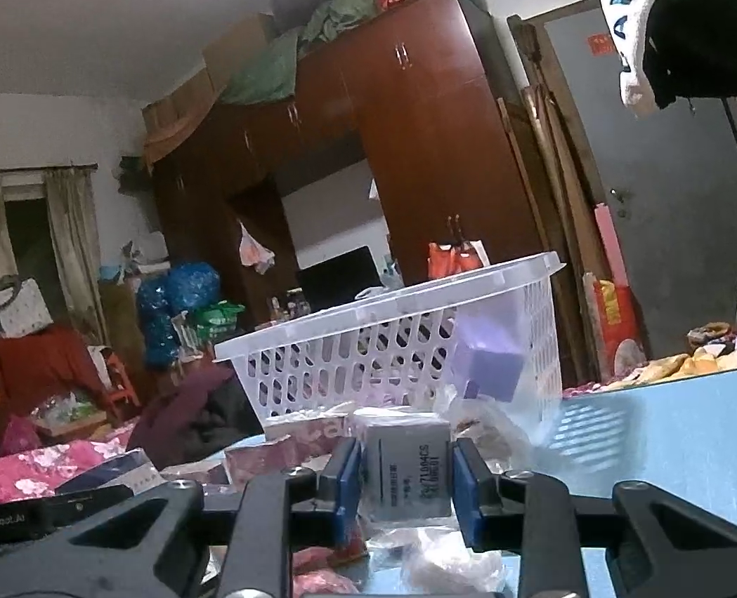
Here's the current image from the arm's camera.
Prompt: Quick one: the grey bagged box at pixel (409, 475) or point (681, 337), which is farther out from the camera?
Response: point (681, 337)

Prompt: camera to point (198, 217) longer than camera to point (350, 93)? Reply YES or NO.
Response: YES

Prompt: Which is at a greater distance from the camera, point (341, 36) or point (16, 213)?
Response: point (16, 213)

